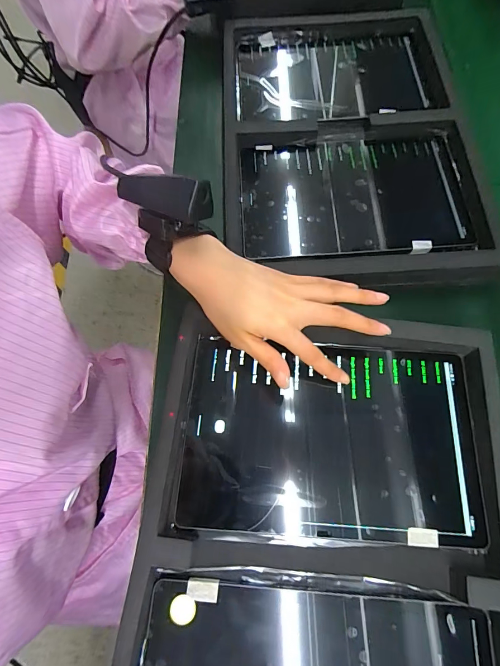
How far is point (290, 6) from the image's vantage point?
535 mm

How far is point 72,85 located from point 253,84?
0.475m

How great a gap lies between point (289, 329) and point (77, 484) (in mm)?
203

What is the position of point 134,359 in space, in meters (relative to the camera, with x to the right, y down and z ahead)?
(-0.172, 0.041, 0.520)

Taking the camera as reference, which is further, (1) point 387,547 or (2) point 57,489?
(1) point 387,547

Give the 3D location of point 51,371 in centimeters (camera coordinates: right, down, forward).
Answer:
(-12.9, 2.6, 22.8)

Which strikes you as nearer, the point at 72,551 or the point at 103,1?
the point at 72,551

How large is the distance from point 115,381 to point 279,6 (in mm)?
589

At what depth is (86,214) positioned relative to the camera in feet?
0.991

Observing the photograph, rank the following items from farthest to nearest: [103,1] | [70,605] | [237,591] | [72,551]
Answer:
[103,1] > [70,605] > [72,551] > [237,591]

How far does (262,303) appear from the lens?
0.284m

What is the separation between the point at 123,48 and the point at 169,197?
439 millimetres

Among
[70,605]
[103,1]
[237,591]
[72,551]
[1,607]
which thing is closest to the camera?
[1,607]

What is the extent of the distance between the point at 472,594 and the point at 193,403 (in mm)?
259

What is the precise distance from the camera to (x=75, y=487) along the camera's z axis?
260 mm

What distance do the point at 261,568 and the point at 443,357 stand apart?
0.814ft

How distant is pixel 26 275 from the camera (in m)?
0.230

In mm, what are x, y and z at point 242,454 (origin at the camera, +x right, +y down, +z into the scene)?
(-6, 107, 299)

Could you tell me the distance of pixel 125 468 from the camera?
15.68 inches

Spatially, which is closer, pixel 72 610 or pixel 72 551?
pixel 72 551

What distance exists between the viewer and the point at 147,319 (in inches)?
48.28

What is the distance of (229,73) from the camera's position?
488mm

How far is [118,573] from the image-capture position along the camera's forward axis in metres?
0.419
